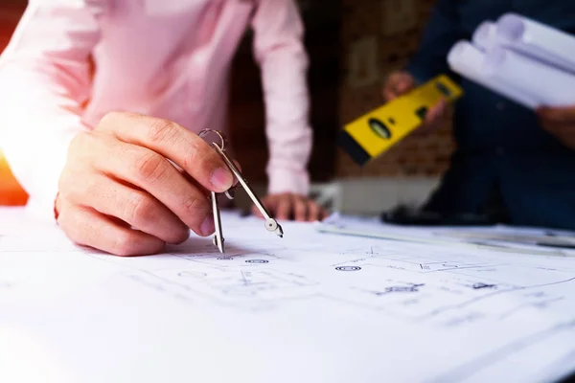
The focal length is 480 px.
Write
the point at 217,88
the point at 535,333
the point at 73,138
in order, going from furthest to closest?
the point at 217,88 > the point at 73,138 > the point at 535,333

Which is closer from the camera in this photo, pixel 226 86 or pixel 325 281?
pixel 325 281

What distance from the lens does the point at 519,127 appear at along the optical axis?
101cm

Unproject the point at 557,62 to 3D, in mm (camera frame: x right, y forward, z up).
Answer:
(384, 686, 184)

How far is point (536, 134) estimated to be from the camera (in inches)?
39.2

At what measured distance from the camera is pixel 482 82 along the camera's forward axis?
2.63 ft

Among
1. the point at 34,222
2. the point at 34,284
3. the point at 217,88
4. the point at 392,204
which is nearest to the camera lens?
the point at 34,284

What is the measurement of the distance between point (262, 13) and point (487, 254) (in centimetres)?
72

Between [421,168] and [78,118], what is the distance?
2352mm

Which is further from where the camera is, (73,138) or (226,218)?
(226,218)

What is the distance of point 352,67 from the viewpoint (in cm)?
316

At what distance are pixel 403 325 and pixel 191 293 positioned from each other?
12 cm

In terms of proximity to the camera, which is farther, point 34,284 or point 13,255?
point 13,255

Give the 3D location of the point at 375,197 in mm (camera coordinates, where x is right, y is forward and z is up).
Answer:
(534, 2934, -38)

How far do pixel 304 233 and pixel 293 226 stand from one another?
0.26 ft

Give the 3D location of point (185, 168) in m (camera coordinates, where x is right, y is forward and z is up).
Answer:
(-0.08, 0.39, 0.02)

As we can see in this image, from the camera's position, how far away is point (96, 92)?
0.84 meters

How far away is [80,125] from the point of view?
529 millimetres

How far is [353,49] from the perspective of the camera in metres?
3.15

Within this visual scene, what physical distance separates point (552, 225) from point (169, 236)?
824 millimetres

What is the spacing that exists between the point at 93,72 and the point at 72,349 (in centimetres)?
74

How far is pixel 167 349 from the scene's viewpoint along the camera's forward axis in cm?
20

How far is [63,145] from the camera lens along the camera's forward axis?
19.8 inches
